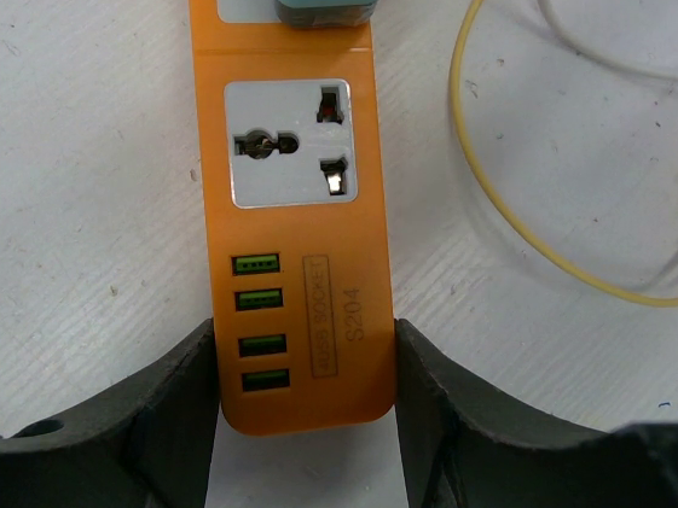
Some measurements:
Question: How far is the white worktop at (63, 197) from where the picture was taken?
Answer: It's roughly 14.5 cm from the lens.

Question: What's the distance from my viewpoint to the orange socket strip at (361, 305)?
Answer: 13.0 cm.

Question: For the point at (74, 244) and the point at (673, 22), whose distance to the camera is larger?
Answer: The point at (673, 22), I'd say.

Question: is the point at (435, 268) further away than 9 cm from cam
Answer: Yep.

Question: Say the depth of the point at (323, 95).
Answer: Approximately 12.8 cm.

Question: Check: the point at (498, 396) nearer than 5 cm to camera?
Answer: Nope.

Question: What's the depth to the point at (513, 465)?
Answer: Maybe 5.2 cm.

